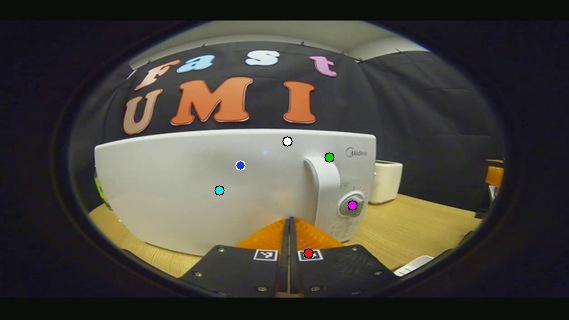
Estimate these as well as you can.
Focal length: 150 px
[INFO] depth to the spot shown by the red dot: 0.067 m
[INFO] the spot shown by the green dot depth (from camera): 0.145 m
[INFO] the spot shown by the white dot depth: 0.131 m
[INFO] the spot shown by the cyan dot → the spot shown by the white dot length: 0.083 m
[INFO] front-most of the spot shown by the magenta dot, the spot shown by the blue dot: the spot shown by the blue dot
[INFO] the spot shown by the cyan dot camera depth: 0.124 m
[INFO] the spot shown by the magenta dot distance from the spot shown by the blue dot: 0.136 m
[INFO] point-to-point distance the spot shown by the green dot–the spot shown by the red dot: 0.106 m
